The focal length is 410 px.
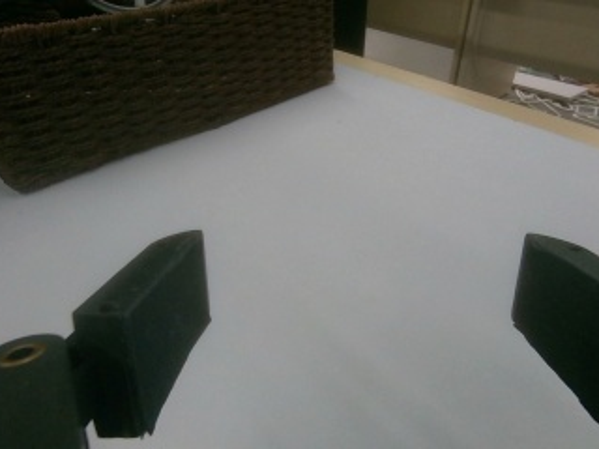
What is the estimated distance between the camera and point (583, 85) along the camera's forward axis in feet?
6.883

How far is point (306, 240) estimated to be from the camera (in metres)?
0.298

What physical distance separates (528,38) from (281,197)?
158.5 centimetres

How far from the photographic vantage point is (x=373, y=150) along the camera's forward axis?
393 mm

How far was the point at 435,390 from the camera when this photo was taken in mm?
205

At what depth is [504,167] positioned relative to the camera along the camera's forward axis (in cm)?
36.3

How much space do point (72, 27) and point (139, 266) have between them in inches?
12.70

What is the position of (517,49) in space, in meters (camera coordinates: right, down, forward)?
(0.846, -0.680, 1.522)

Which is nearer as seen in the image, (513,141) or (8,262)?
(8,262)

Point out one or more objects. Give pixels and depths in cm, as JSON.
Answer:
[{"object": "basket", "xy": [133, 85], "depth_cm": 37.1}]

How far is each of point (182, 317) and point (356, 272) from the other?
0.196 metres

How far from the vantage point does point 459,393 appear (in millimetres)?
203

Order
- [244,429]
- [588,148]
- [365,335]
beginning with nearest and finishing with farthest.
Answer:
1. [244,429]
2. [365,335]
3. [588,148]

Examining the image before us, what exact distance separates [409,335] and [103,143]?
1.019 feet

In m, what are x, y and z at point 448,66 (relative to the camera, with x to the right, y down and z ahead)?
(0.735, -0.781, 1.961)

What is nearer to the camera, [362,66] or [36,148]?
[36,148]

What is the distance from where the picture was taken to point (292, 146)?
40.6 centimetres

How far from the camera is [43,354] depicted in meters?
0.064
